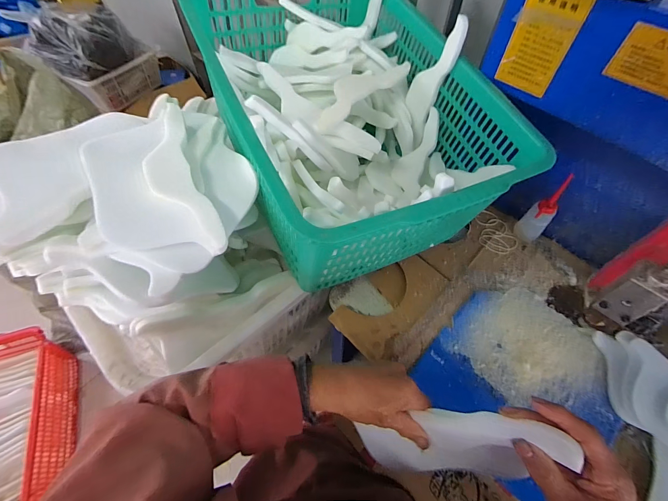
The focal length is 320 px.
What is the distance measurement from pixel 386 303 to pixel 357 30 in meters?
0.532

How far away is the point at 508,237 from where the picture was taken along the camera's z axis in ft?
2.410

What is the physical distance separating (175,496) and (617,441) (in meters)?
0.643

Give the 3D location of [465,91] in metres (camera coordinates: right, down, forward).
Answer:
(0.224, -0.270, 0.549)

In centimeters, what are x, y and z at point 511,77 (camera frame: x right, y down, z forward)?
(27.8, -27.0, 50.6)

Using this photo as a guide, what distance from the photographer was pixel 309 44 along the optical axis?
25.33 inches

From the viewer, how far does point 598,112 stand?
447 millimetres

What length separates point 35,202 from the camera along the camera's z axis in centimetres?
40.2

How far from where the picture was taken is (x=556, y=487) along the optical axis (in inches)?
11.19

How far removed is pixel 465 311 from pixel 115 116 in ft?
2.279

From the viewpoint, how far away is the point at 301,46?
65.0 cm

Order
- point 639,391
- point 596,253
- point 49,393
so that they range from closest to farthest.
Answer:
1. point 639,391
2. point 596,253
3. point 49,393

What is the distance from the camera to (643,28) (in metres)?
0.373

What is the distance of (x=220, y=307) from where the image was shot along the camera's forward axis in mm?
515

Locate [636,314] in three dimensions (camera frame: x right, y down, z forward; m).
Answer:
(0.319, 0.068, 0.342)

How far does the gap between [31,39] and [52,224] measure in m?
1.381

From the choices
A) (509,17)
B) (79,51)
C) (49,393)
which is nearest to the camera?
(509,17)

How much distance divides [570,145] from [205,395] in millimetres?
749

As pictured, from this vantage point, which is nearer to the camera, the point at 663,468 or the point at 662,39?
the point at 662,39

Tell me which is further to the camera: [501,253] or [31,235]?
[501,253]

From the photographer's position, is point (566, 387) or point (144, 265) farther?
point (566, 387)

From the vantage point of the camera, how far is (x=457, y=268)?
68.7cm

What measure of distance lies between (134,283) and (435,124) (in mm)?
561
